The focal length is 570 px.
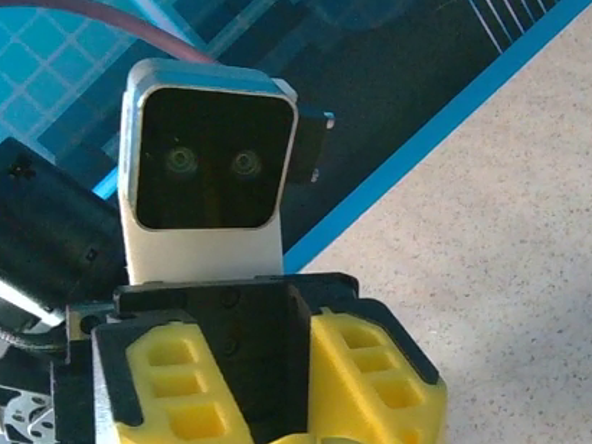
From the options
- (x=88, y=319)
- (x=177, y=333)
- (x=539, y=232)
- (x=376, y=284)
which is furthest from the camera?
(x=376, y=284)

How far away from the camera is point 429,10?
67.7 centimetres

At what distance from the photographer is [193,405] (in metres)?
0.117

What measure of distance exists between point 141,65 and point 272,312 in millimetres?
80

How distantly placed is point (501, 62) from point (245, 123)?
628 mm

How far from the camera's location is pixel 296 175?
0.568ft

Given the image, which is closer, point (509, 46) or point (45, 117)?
point (45, 117)

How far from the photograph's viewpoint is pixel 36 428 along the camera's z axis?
27.2 cm

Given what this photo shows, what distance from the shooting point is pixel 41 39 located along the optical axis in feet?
1.932

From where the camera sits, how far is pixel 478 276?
0.465m

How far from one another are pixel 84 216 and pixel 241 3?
45.8 centimetres

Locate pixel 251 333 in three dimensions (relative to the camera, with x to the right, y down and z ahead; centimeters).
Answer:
(-1.4, 3.4, 17.1)

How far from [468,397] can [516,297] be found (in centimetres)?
8.8

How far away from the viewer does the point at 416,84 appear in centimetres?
70.6

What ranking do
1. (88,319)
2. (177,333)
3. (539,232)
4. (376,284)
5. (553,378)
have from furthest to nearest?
1. (376,284)
2. (539,232)
3. (553,378)
4. (88,319)
5. (177,333)

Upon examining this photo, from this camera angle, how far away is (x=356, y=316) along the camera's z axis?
0.161 meters

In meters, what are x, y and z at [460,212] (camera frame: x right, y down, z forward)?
(0.158, -0.009, 0.539)

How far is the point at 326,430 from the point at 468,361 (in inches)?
11.69

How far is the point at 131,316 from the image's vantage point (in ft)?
0.504

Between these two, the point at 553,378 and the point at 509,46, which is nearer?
the point at 553,378

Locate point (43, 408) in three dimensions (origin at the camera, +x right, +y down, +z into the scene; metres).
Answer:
(-0.122, 0.091, 0.271)

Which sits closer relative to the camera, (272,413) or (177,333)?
(177,333)

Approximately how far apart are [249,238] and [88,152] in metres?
0.516
